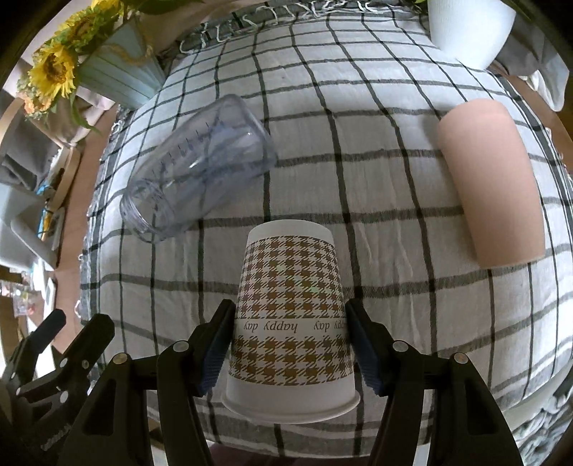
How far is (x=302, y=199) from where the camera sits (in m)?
0.157

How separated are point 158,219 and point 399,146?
7.50 inches

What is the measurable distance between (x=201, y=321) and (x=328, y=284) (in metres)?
0.113

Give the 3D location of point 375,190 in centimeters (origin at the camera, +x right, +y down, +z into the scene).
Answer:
(6.1, -3.9, 14.6)

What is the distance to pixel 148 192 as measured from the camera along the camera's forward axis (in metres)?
0.121

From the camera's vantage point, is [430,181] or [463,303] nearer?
[463,303]

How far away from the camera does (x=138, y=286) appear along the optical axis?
0.176 metres

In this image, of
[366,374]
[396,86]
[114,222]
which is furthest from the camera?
[114,222]

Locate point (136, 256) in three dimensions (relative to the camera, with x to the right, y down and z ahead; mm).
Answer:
(-157, 12, 183)

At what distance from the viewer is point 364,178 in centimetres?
15.0

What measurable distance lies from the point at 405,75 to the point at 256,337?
0.906 feet

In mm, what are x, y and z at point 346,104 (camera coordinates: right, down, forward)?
(51, -128, 167)

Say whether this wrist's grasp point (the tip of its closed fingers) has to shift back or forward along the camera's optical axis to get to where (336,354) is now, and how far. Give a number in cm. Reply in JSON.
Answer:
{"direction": "back", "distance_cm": 4.6}

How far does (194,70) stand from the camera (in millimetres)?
243

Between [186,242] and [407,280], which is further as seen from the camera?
[186,242]

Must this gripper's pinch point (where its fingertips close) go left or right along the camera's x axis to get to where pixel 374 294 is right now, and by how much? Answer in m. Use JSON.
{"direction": "right", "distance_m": 0.053}

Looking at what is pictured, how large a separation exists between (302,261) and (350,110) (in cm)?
15.3

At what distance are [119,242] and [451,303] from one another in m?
0.320

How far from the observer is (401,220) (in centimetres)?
13.8

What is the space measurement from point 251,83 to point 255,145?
0.151 metres

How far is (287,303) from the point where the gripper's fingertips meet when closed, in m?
0.044

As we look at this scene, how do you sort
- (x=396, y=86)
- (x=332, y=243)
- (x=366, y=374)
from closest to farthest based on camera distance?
(x=366, y=374), (x=332, y=243), (x=396, y=86)

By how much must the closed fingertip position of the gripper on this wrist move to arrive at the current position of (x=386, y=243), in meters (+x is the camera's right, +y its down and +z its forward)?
(0.063, -0.037, 0.008)

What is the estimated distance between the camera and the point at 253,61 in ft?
0.699

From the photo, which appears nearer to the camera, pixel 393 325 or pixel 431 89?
pixel 393 325

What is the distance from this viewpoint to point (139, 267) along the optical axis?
0.180 metres

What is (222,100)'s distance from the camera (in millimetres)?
119
